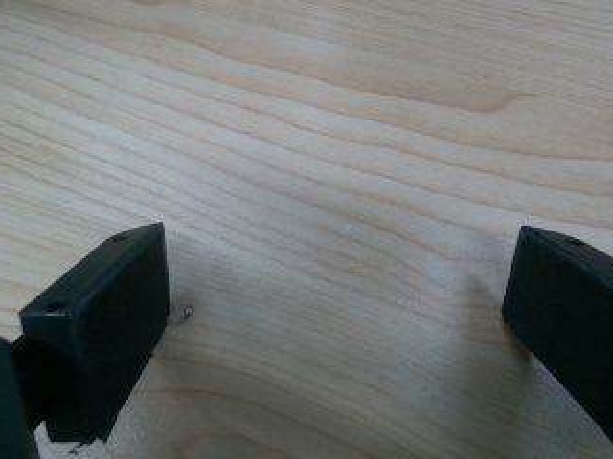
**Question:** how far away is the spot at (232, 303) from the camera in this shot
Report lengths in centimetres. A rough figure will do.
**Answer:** 10 cm.

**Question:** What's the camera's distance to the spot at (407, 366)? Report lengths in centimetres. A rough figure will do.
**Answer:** 10 cm.

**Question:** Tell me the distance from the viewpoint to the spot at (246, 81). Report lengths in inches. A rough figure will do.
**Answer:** 5 in.

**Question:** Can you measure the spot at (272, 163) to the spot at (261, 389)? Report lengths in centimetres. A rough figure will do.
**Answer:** 6 cm.

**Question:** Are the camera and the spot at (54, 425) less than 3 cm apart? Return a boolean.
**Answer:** False

